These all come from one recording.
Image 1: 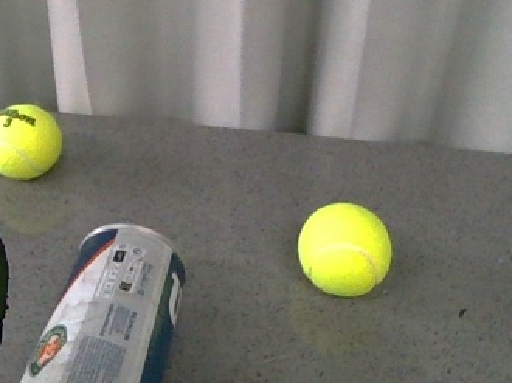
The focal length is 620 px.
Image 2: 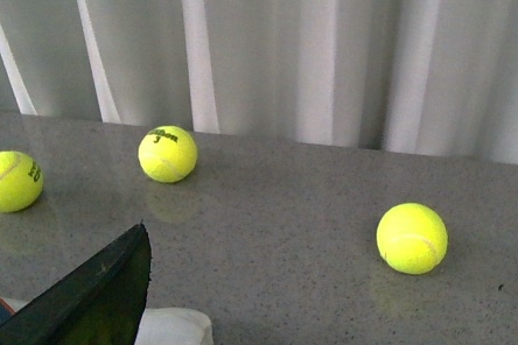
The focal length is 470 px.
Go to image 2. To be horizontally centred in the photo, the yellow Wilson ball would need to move right.
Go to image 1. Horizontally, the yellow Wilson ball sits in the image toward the right.
